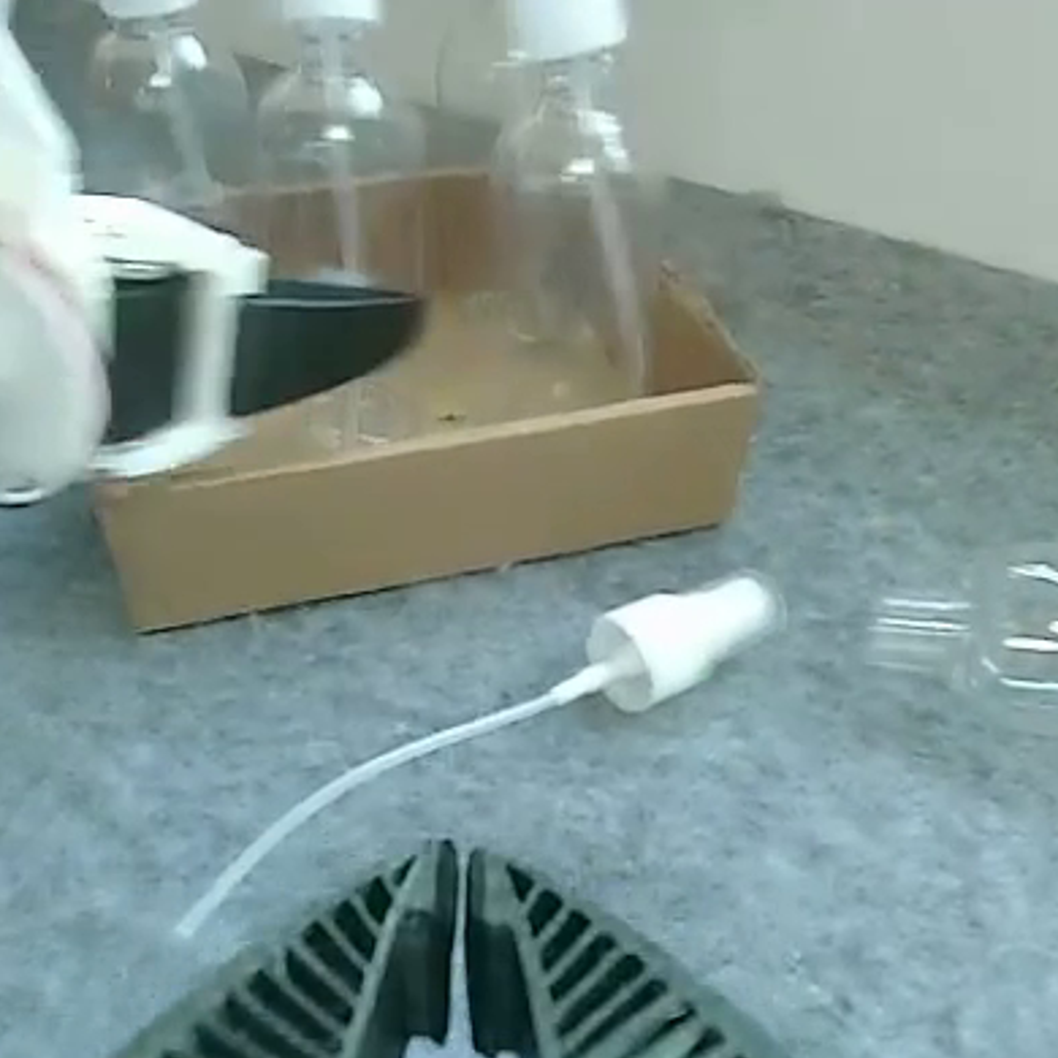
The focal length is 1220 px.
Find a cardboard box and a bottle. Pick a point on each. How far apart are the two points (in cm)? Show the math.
Cardboard box: pixel (527, 462), depth ≈ 27.9 cm
Bottle: pixel (576, 202), depth ≈ 27.4 cm
Offset across the image ≈ 5.8 cm
Depth offset = 27.9 − 27.4 = 0.5 cm
Distance = √(offset across the image² + depth offset²) = √(5.8² + 0.5²) = 5.8 cm
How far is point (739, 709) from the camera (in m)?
0.27
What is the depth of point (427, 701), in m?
0.27
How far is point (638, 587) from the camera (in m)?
0.30
